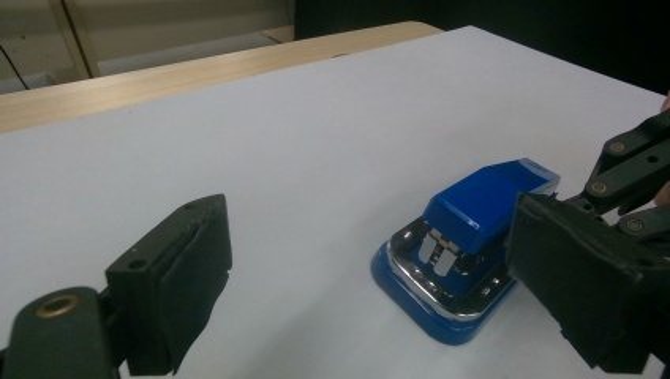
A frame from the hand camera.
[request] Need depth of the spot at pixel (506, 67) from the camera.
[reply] The depth is 0.43m.
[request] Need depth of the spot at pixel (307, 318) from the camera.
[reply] The depth is 0.15m.
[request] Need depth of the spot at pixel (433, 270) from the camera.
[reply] The depth is 0.15m.
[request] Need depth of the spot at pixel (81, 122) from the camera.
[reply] The depth is 0.23m.
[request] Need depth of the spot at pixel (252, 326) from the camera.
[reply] The depth is 0.15m.
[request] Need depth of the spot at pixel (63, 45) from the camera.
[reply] The depth is 1.09m.
